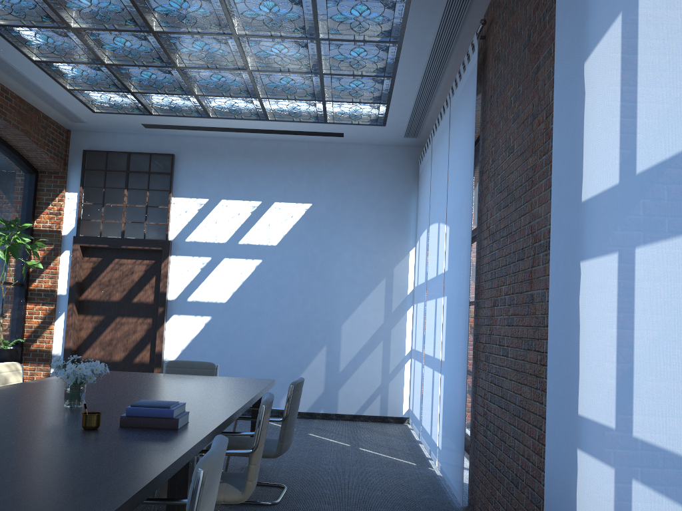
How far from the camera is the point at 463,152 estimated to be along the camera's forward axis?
16.8ft

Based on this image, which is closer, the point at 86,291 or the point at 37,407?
the point at 37,407

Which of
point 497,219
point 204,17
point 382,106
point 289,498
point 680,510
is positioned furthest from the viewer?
point 382,106

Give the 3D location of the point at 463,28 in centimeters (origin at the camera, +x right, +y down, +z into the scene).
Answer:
(107, -219, 516)

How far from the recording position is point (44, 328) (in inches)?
331

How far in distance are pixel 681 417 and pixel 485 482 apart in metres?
2.67

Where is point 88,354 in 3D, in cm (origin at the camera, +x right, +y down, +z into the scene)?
(-364, 108, 850)

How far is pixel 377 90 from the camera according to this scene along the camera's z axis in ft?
21.9

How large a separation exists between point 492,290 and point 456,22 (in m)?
2.43

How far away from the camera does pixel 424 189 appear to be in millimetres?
7775

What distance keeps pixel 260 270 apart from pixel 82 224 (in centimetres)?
266

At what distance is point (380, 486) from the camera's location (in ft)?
16.6

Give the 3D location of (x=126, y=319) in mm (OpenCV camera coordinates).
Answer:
(-3092, 588, 8523)

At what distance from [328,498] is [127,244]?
5.32 metres

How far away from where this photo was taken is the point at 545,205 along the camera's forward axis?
313 centimetres

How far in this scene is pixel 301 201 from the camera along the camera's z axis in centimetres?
857

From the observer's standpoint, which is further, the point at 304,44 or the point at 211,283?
the point at 211,283

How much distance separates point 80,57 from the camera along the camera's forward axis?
617cm

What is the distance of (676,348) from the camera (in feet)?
5.55

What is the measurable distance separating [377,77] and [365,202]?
2501mm

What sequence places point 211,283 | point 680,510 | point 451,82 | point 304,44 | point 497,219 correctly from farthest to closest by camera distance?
point 211,283
point 451,82
point 304,44
point 497,219
point 680,510

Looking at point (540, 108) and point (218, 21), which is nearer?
point (540, 108)

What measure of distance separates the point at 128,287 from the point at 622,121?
7.67 meters
